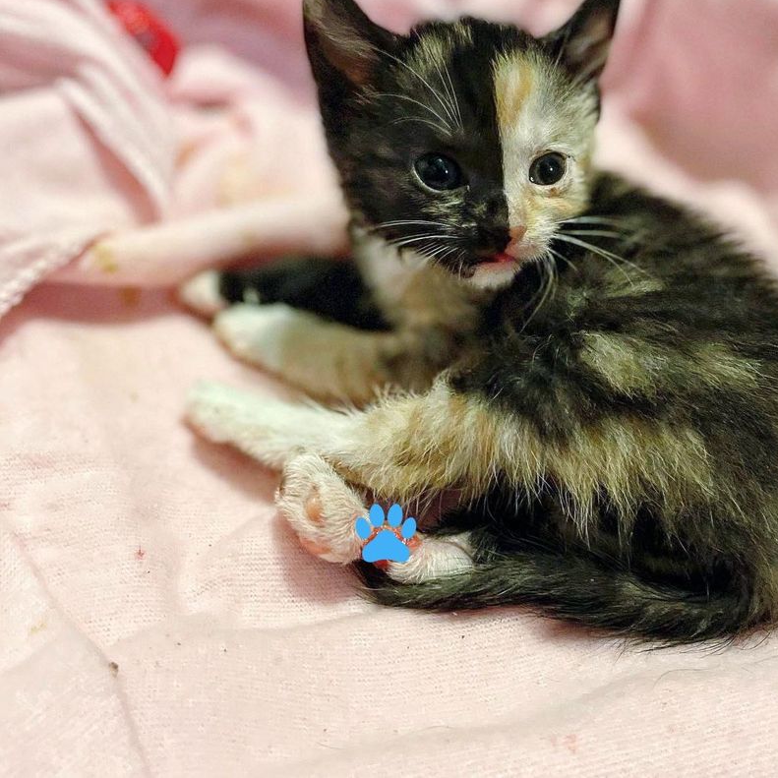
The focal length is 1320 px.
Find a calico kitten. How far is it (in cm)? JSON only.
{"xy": [530, 349], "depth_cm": 29.3}
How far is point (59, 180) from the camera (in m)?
0.34
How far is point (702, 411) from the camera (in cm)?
27.6
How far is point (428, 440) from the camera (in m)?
0.29
